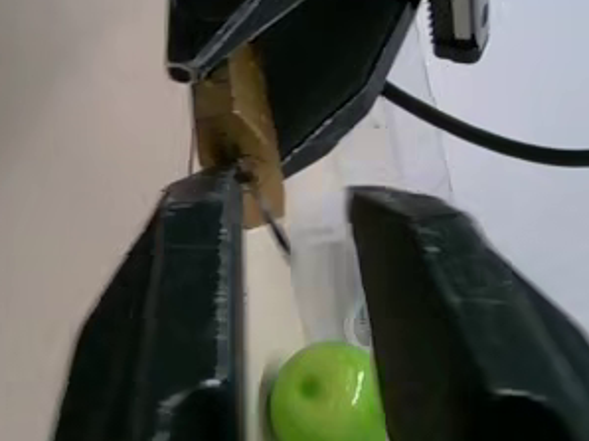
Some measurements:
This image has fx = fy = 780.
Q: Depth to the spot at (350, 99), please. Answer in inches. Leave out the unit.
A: 5.8
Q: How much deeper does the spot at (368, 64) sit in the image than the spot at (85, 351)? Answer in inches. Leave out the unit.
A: 3.3
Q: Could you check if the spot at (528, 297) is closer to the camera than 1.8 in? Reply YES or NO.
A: NO
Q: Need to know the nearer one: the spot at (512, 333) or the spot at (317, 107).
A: spot at (512, 333)
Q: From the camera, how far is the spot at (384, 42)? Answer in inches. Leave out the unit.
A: 6.2
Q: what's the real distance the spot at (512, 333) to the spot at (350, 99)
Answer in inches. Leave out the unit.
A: 3.3
